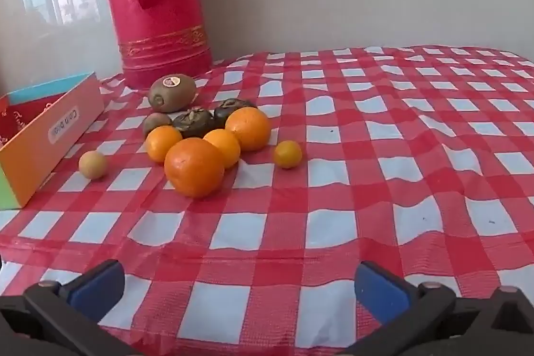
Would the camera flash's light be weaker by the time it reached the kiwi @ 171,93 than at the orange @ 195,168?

yes

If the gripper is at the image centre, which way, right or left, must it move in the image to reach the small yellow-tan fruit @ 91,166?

left

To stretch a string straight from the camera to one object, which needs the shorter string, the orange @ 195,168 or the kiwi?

the orange

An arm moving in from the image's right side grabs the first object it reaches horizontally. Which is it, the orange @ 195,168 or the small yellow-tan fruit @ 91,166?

the orange

